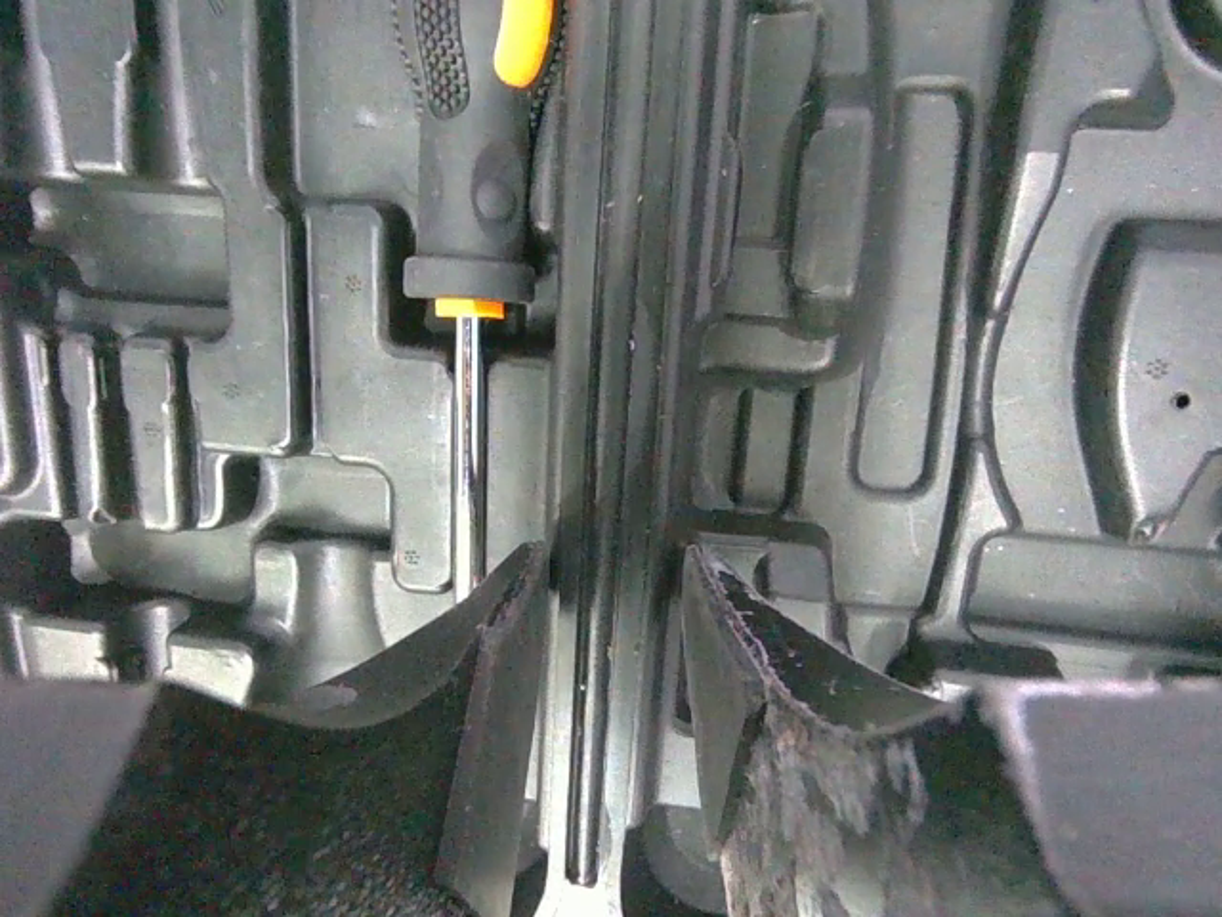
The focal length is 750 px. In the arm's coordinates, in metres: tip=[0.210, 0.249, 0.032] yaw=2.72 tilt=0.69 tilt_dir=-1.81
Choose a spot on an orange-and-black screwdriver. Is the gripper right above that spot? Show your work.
Orange-and-black screwdriver: at (478, 52)
Spot straight below the gripper: (614, 560)
Offset right in the picture ≈ -0.022 m
Offset up in the picture ≈ 0.092 m
Picture right, in the arm's axes = (cos(yaw), sin(yaw)) = (cos(2.72), sin(2.72)) = (-0.912, 0.409)
Picture up, in the arm's axes = (-sin(yaw), cos(yaw)) = (-0.409, -0.912)
Move = offset right × picture right + offset up × picture up = -0.022 × (-0.912, 0.409) + 0.092 × (-0.409, -0.912) = (-0.018, -0.093) m
Goal = tip + move = (0.210, 0.249) + (-0.018, -0.093) = (0.192, 0.156) m
Distance to move = √((-0.018)² + (-0.093)²) = 0.095 m
Lined up (within 0.02 m)? 0.095 ≥ 0.02, so no
